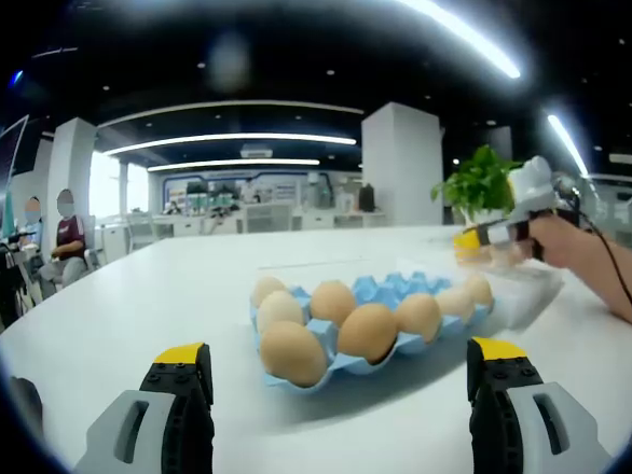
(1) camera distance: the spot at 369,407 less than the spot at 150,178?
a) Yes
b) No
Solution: a
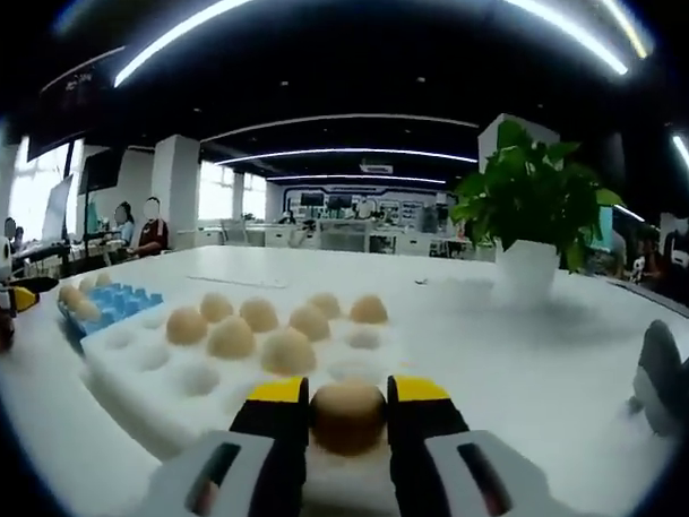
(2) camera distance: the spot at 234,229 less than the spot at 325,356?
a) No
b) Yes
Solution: a
